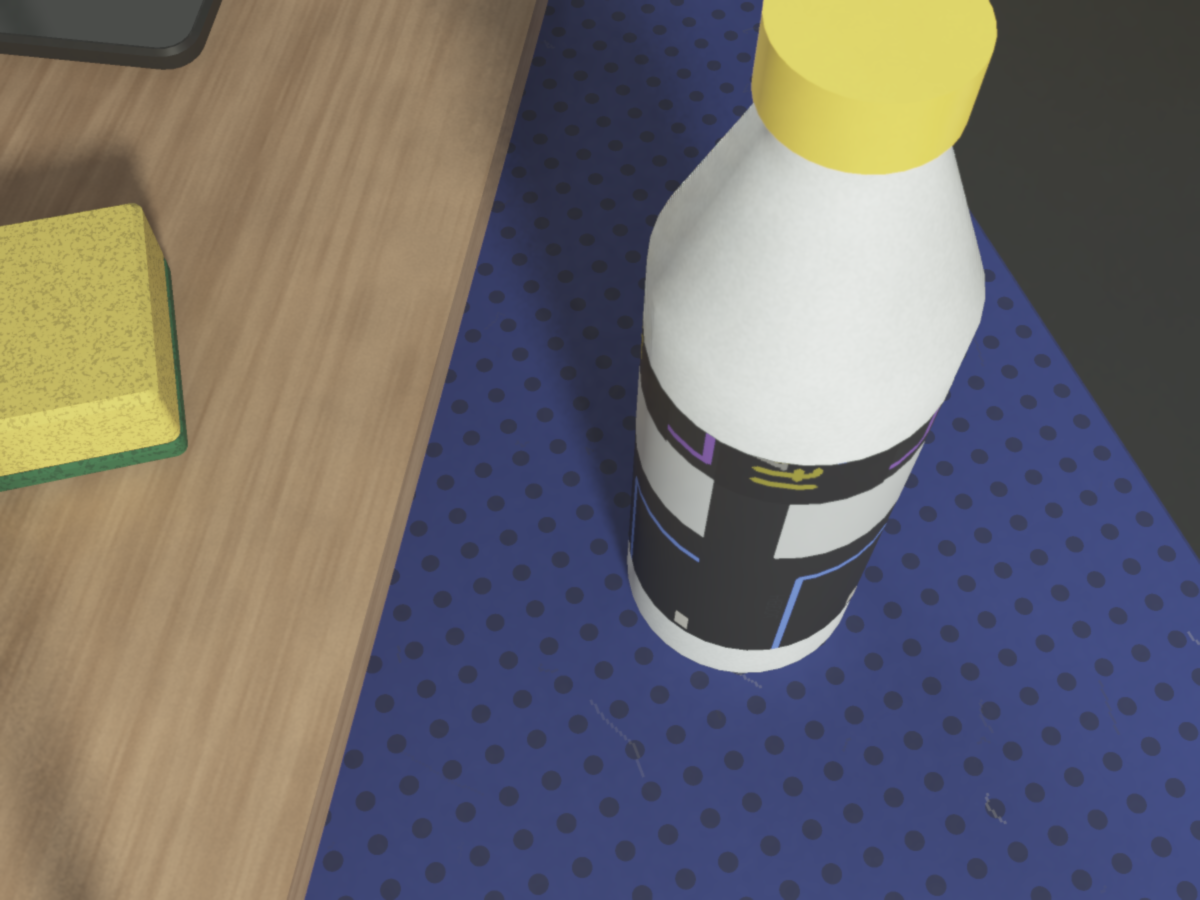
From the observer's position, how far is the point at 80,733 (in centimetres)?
27.8

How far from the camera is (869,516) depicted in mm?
238

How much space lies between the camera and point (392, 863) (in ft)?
0.916

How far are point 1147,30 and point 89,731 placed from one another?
5.713 feet

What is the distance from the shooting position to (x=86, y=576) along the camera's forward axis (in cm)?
29.6

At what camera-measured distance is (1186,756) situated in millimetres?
292

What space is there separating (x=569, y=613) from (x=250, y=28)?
207mm

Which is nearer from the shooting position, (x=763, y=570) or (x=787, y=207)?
(x=787, y=207)

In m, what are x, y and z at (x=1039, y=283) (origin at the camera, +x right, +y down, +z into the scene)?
(0.510, -0.193, 1.475)

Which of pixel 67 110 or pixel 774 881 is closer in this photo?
pixel 774 881

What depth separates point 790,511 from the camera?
22.6cm

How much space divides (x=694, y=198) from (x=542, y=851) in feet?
0.509

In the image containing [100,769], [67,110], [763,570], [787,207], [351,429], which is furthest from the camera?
[67,110]

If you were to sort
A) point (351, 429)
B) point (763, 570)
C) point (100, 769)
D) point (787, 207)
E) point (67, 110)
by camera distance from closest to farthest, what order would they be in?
point (787, 207) < point (763, 570) < point (100, 769) < point (351, 429) < point (67, 110)

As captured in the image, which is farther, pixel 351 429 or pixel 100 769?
pixel 351 429

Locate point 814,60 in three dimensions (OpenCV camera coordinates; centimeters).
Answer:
(2.7, -4.9, 16.0)

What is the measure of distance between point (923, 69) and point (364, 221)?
0.708 ft

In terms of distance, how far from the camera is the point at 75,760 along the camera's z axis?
10.81 inches

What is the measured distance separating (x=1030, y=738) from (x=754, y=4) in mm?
246

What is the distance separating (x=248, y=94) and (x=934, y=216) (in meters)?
0.251

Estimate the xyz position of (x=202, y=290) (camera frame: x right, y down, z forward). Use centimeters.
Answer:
(-10.5, -4.2, 33.6)

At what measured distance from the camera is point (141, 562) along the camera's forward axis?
0.297 meters

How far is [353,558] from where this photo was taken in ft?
0.979
